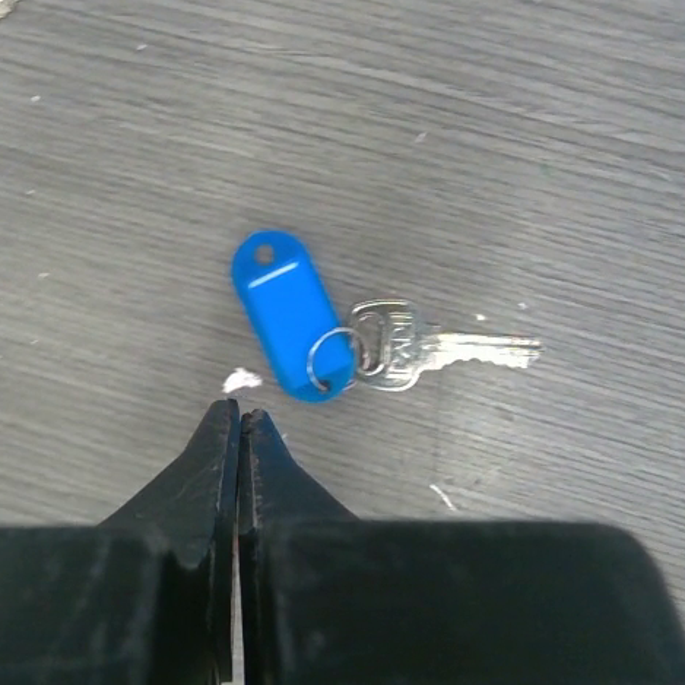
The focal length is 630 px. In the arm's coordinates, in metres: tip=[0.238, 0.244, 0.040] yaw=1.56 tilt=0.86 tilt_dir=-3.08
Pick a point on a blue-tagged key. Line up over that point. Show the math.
Blue-tagged key: at (304, 342)
Going straight down, the gripper lands at: (249, 409)
Error right in the picture ≈ 0.015 m
Error up in the picture ≈ 0.019 m
Picture right, in the arm's axes = (cos(yaw), sin(yaw)) = (cos(1.56), sin(1.56)) = (0.011, 1.000)
Picture up, in the arm's axes = (-sin(yaw), cos(yaw)) = (-1.000, 0.011)
Move = error right × picture right + error up × picture up = 0.015 × (0.011, 1.000) + 0.019 × (-1.000, 0.011) = (-0.019, 0.015) m
Goal = tip + move = (0.238, 0.244) + (-0.019, 0.015) = (0.219, 0.259) m
Distance to move = √((-0.019)² + 0.015²) = 0.024 m
Lined up before the move (within 0.02 m)? 0.024 ≥ 0.02, so no
